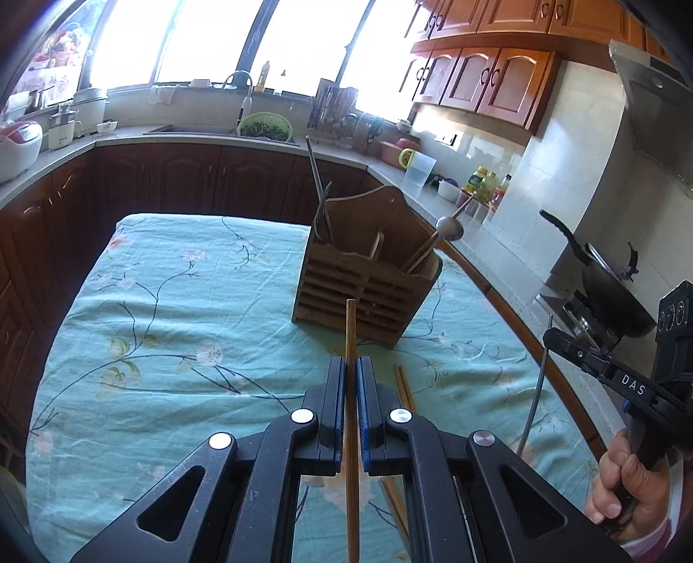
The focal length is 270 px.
<question>Camera distance of point x=243, y=89 (cm)? Leave out the unit.</question>
<answer>114.0</answer>
<question>Depth difference? point x=347, y=74 vs. point x=393, y=505. (Unit: cm) Leave out the unit.</question>
<answer>120.5</answer>
<question>Work out how far point x=254, y=354 is from the camera's viewpoint. (Unit: cm) Leave out the unit.</question>
<answer>27.3</answer>
<question>How far away does point x=557, y=379 sit from the point where this was shot (cm)? Leave out the unit.</question>
<answer>40.0</answer>
<question>Looking at this photo, what's the depth of point x=189, y=118 (cm)? Leave out the unit.</question>
<answer>112.7</answer>
<question>depth of point x=240, y=198
(Unit: cm) Leave out the unit.</question>
<answer>113.8</answer>
